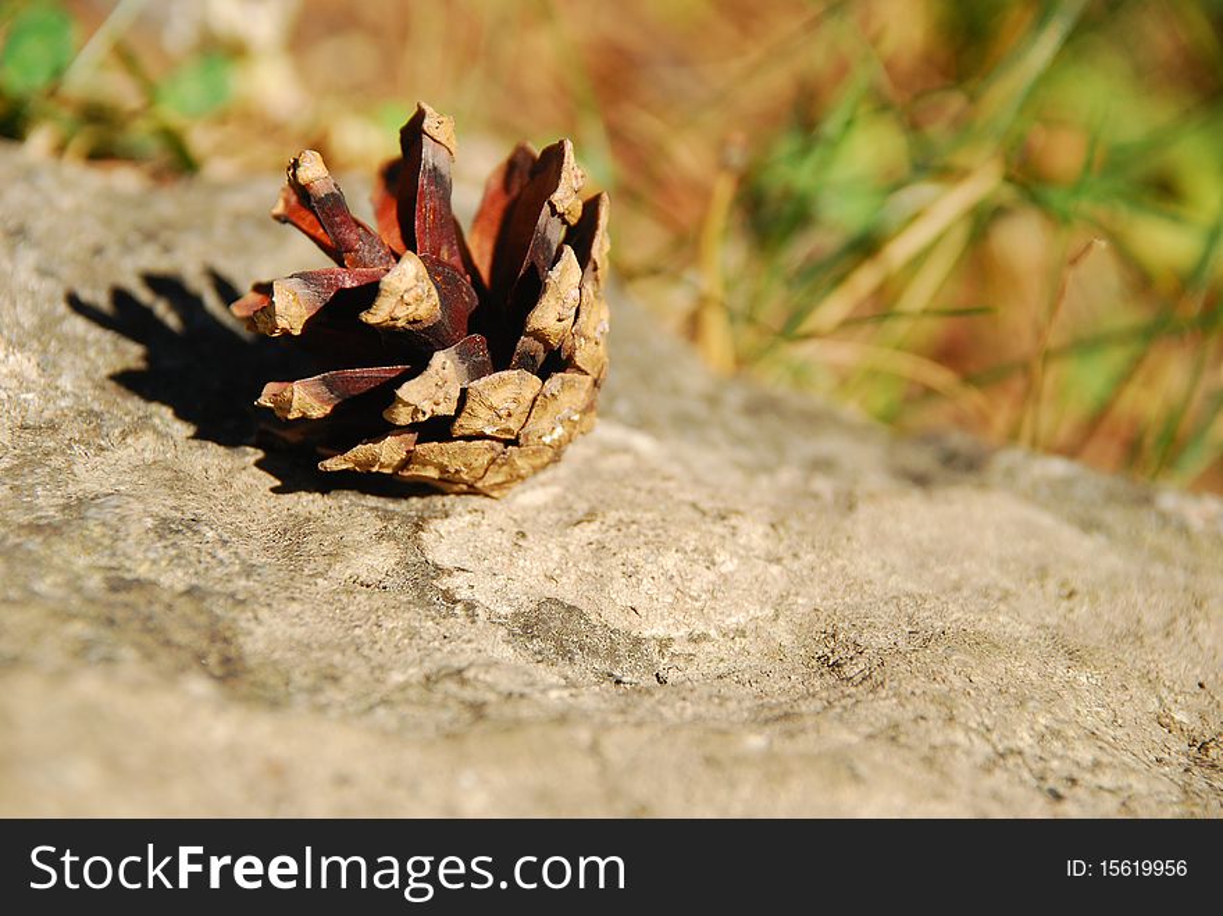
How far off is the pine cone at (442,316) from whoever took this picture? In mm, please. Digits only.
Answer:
166
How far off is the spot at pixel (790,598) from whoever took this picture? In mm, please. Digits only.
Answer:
174
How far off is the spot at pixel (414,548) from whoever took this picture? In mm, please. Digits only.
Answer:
169
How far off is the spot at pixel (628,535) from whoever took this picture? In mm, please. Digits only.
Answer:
176
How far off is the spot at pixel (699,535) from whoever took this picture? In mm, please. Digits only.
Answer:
178
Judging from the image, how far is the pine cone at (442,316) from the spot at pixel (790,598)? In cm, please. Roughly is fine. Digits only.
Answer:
5
